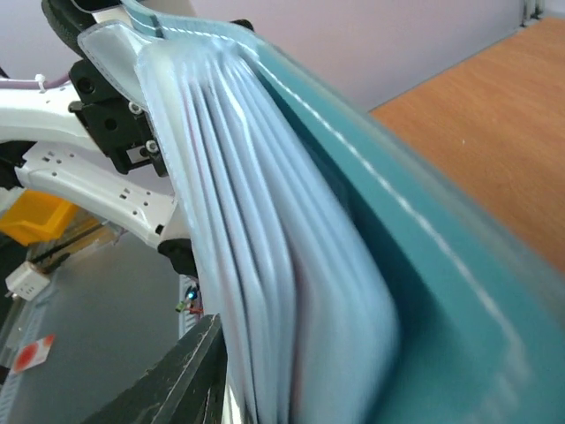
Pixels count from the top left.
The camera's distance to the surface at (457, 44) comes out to 73.4 centimetres.
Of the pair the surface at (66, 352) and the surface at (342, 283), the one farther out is the surface at (66, 352).
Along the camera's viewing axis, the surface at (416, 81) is 76.3 centimetres out.
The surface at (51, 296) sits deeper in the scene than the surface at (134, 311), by 14.3 centimetres.
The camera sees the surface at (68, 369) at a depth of 57.9 centimetres.
